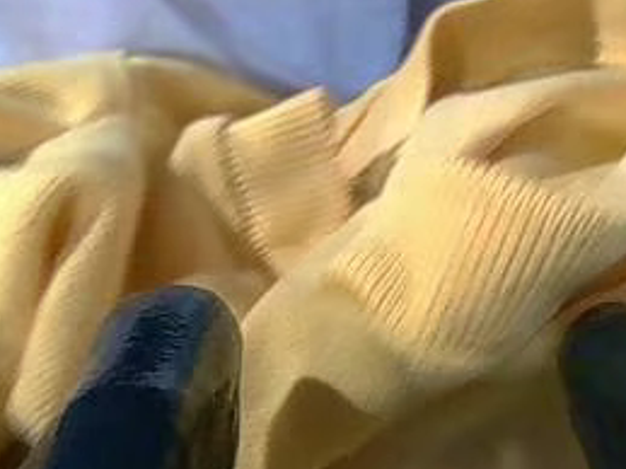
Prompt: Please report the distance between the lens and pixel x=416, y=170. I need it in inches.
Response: 4

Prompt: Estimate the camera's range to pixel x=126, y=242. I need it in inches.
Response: 5

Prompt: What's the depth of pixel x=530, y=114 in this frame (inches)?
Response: 6

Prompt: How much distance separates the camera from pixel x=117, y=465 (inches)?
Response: 3

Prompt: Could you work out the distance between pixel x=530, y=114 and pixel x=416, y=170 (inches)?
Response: 2

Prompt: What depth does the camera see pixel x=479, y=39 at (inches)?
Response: 7

